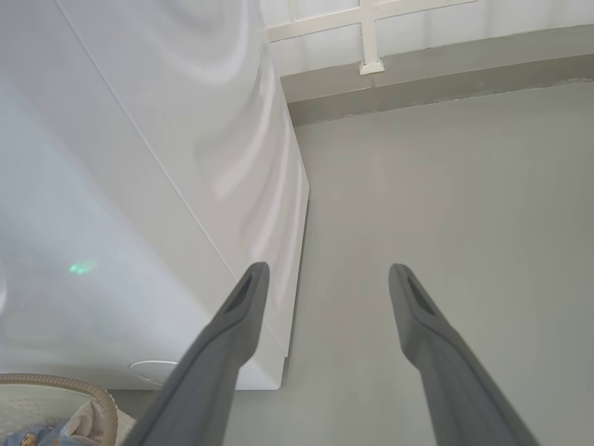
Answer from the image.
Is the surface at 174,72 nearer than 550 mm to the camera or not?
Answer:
Yes
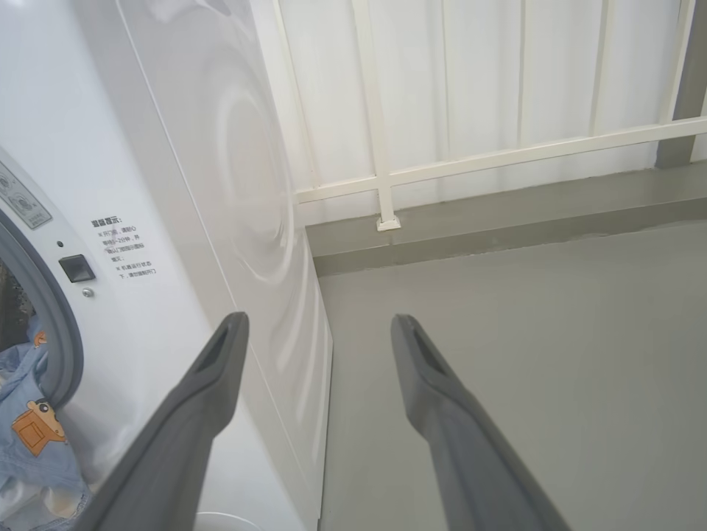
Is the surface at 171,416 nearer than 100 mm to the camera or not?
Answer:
Yes
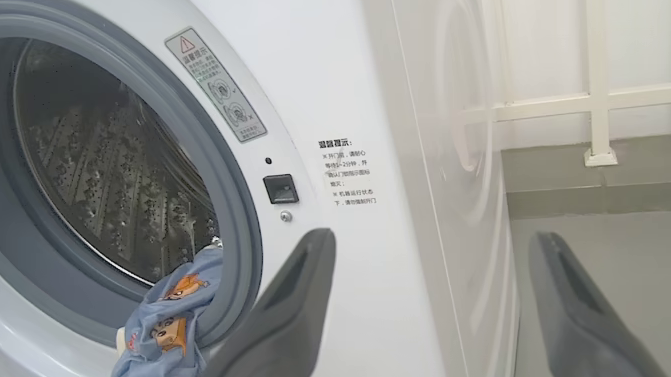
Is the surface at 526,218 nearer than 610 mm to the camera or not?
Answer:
No
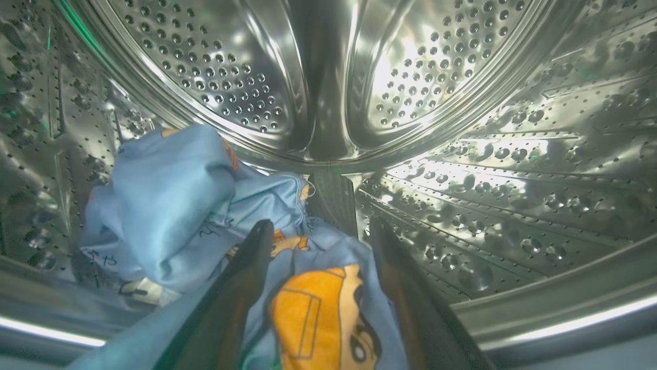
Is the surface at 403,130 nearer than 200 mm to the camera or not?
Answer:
No
